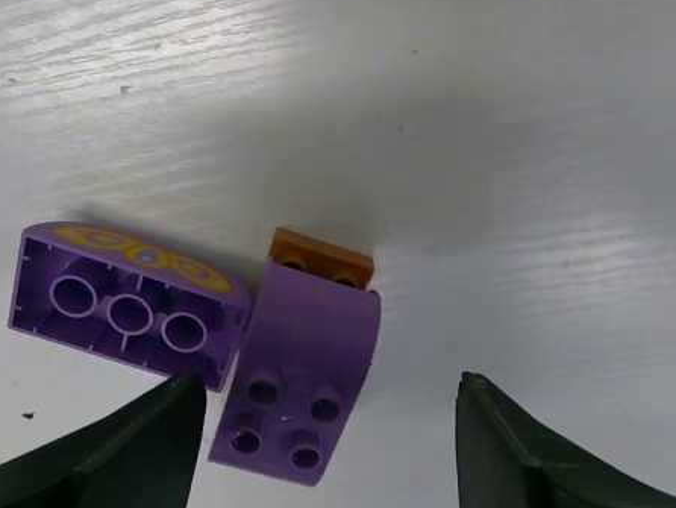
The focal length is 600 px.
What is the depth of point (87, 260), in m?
0.16
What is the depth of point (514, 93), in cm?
16.2
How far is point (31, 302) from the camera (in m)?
0.17
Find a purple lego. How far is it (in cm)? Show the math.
Pixel: (112, 294)
Edge pixels: (110, 358), (145, 242)
Apparent size = √((145 − 110)² + (358 − 242)²) = 121 px
True size ≈ 3.5 cm
Depth = focal length × true size ÷ apparent size = 600 × 3.5 ÷ 121 = 17.4 cm
